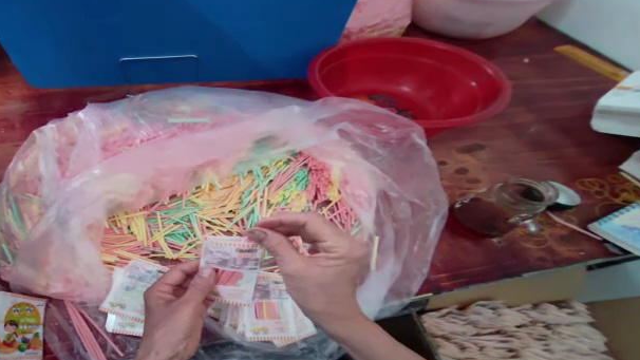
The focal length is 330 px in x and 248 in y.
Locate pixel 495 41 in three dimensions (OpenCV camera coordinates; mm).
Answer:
(354, -387, 1077)

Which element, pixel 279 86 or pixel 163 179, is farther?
pixel 279 86

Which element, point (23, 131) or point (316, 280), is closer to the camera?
point (316, 280)

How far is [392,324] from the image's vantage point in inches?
23.34

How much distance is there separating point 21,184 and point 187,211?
0.23 metres

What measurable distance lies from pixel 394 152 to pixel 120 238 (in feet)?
1.35

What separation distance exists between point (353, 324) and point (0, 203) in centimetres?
45.3

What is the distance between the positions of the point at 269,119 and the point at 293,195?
0.16m

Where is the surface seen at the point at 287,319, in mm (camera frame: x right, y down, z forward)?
(-26, 212, 366)

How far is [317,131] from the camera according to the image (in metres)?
0.55

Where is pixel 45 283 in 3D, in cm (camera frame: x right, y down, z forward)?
(-31.0, 14.9, 28.9)

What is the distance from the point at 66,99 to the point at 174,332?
2.240ft

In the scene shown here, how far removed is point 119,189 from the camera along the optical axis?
13.80 inches

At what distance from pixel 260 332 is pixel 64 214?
284 millimetres

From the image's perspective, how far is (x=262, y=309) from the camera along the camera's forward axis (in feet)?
1.18

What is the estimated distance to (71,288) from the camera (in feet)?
0.99

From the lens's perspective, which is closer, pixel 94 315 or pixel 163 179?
pixel 94 315

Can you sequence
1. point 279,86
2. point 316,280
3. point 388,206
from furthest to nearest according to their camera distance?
point 279,86, point 388,206, point 316,280

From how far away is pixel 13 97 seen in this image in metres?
0.59

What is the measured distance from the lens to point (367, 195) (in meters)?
0.56

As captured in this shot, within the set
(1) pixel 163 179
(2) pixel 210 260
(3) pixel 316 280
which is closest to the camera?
(3) pixel 316 280

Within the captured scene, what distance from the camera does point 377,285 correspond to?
18.38 inches

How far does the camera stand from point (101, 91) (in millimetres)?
664
